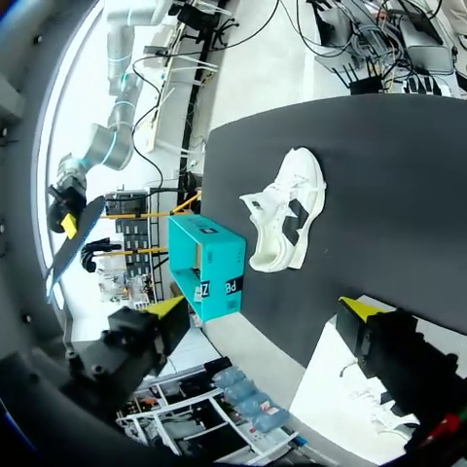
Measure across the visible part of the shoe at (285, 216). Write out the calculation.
Physical span ≈ 23.3 cm
Edges: (279, 169), (293, 268)
Apparent span = √((293 - 279)² + (268 - 169)²) = 100 px
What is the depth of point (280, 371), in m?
1.728
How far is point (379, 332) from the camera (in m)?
0.060
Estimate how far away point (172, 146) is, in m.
2.629
